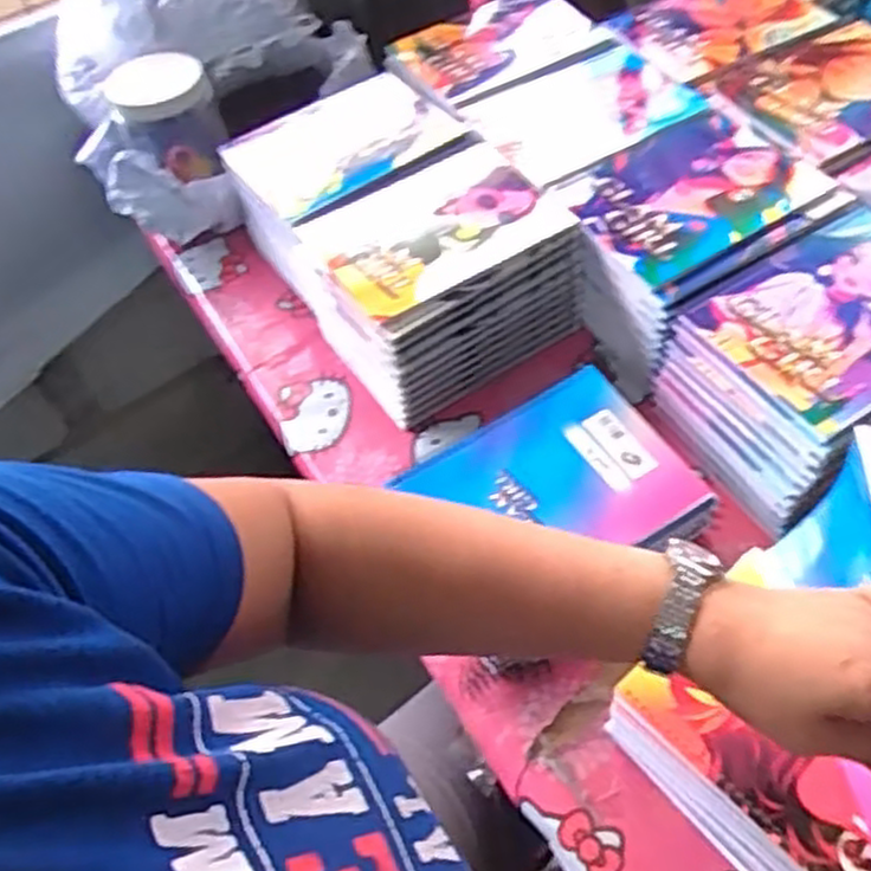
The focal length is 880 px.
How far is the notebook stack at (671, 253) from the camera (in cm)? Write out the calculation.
Opposite edges: (615, 379), (827, 176)
Real size ≈ 26.7 cm
Apparent size = √((827 − 615)² + (379 − 176)²) = 294 px
Distance from the camera = focal length × real size / apparent size = 880 × 26.7 / 294 = 79.9 cm
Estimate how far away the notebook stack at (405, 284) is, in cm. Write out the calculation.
Opposite edges: (241, 173), (392, 418)
Real size ≈ 26.3 cm
Apparent size = √((392 − 241)² + (418 − 173)²) = 288 px
Distance from the camera = focal length × real size / apparent size = 880 × 26.3 / 288 = 80.4 cm
